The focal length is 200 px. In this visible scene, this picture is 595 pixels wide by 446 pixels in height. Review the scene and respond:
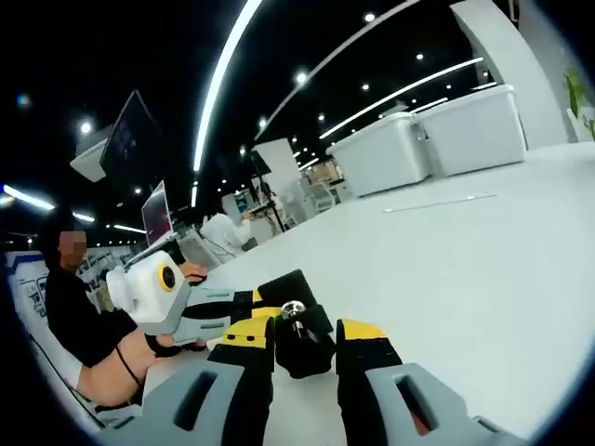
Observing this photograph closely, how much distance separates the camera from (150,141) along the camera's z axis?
230.7 centimetres

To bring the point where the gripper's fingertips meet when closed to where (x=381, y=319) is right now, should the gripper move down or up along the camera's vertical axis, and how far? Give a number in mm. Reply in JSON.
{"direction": "down", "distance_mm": 26}

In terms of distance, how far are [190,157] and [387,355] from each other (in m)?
4.53

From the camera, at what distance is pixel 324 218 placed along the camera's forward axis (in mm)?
751

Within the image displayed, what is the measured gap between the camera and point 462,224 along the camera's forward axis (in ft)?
0.74

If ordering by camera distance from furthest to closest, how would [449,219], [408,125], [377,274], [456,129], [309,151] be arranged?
1. [309,151]
2. [408,125]
3. [456,129]
4. [449,219]
5. [377,274]

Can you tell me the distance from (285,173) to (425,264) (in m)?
5.00

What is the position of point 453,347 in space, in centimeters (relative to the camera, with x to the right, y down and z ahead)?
(9.5, 7.9, 8.1)

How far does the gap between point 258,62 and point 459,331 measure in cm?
331.6

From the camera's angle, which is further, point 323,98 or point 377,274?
point 323,98

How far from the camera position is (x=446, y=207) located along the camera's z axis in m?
0.31

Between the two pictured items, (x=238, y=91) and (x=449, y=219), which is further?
(x=238, y=91)

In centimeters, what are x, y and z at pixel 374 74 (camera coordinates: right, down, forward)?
(148.2, -329.1, 319.2)

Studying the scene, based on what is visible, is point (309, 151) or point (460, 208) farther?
point (309, 151)

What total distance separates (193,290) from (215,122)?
3.85 meters

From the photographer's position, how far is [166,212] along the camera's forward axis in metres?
0.67

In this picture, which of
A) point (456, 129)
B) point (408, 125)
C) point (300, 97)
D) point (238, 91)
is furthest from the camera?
point (300, 97)

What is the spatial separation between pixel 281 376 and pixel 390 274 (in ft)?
0.52

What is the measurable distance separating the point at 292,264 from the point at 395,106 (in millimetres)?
5567

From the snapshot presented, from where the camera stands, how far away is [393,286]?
0.600 ft

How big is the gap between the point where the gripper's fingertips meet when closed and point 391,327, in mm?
63

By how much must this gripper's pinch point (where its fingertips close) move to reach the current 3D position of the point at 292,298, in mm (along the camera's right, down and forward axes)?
(-26, 20, 61)

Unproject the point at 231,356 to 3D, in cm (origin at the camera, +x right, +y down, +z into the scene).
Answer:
(-3.0, 5.2, 6.1)

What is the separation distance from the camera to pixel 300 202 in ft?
11.73

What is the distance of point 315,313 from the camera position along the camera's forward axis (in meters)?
0.14

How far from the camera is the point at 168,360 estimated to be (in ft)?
0.53

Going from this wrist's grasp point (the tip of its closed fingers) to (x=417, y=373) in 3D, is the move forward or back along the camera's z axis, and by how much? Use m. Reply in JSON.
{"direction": "back", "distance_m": 0.083}
